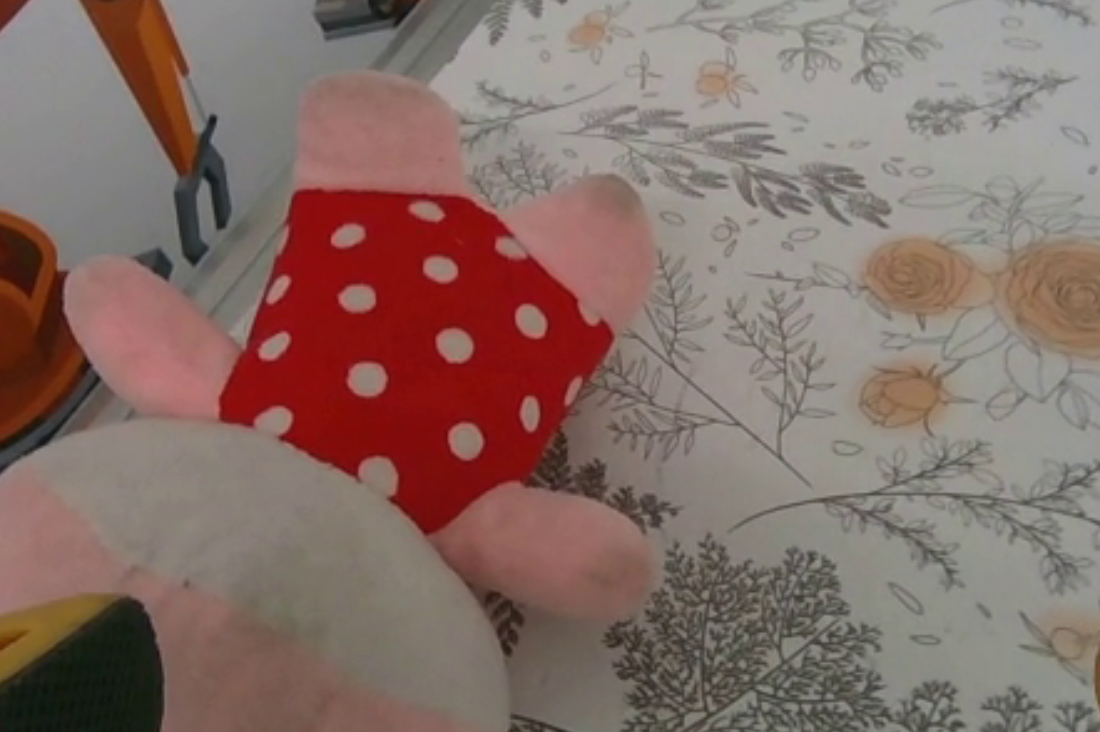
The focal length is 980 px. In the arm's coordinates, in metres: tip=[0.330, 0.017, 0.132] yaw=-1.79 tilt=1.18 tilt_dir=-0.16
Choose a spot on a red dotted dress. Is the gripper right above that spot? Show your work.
Red dotted dress: at (404, 337)
Spot straight below the gripper: below the image
Error right in the image ≈ -0.055 m
Error up in the image ≈ 0.092 m
Image right, in the arm's axes = (cos(yaw), sin(yaw)) = (cos(-1.79), sin(-1.79)) = (-0.217, -0.976)
Image up, in the arm's axes = (-sin(yaw), cos(yaw)) = (0.976, -0.217)
Move = error right * image right + error up * image up = -0.055 * (-0.217, -0.976) + 0.092 * (0.976, -0.217) = (0.102, 0.034) m
Goal = tip + move = (0.330, 0.017) + (0.102, 0.034) = (0.432, 0.051) m
Length of the move = sqrt(0.102^2 + 0.034^2) = 0.108 m
Lined up (within 0.02 m)? 0.108 >= 0.02, so no
